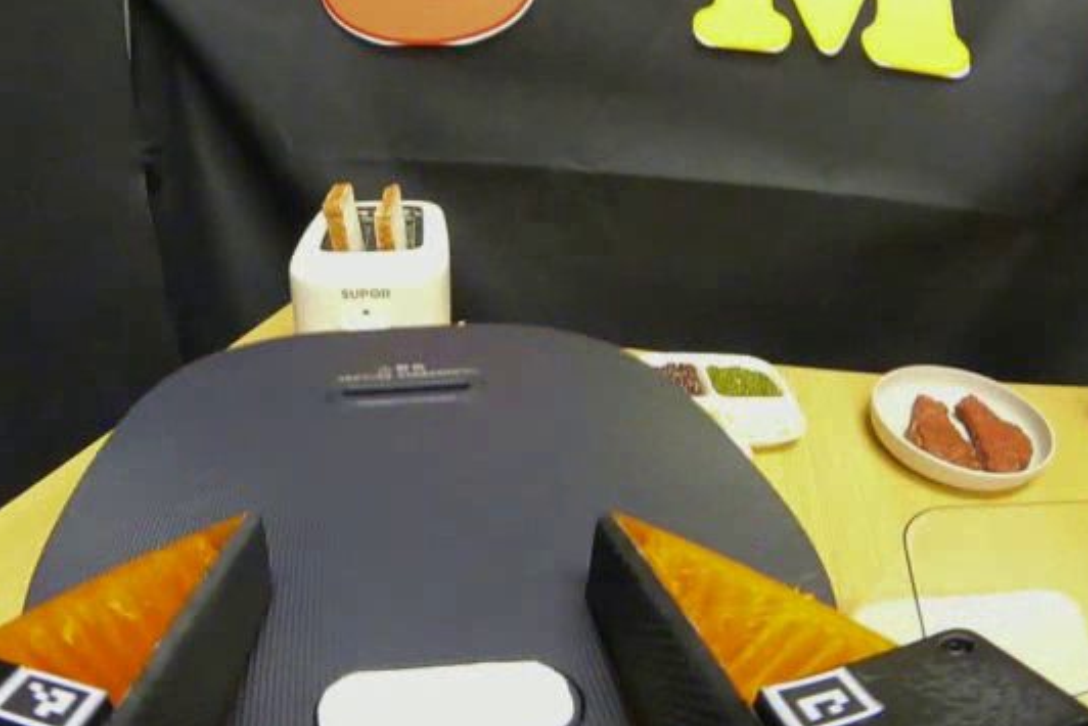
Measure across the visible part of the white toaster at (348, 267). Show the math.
Actual size ≈ 11.7 cm
Opposite edges: (292, 271), (451, 261)
Apparent size = sqrt((451 - 292)^2 + (271 - 261)^2) = 159 px
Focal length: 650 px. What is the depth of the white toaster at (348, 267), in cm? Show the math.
Distance = focal length * actual size / apparent size = 650 * 11.7 / 159 = 47.8 cm
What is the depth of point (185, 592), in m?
0.110
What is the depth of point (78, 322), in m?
0.766
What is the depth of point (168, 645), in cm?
8.8
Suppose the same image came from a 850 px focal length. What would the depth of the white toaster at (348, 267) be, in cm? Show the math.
Distance = focal length * actual size / apparent size = 850 * 11.7 / 159 = 62.5 cm
